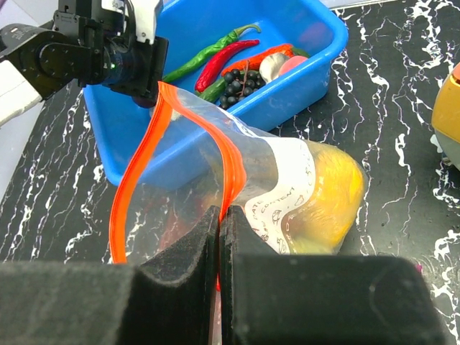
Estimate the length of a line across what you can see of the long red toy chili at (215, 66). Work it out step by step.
Real size ≈ 13.7 cm
Edge pixels: (195, 84), (246, 40)
Size in pixels = √((246 - 195)² + (84 - 40)²) = 67 px
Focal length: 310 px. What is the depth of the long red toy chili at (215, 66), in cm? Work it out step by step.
Distance from the camera = focal length · real size / size in pixels = 310 · 13.7 / 67 = 63.4 cm
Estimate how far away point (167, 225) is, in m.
0.212
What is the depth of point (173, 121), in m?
0.201
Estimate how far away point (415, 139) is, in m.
0.448
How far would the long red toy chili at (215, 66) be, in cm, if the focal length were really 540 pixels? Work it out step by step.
Distance from the camera = focal length · real size / size in pixels = 540 · 13.7 / 67 = 110.4 cm
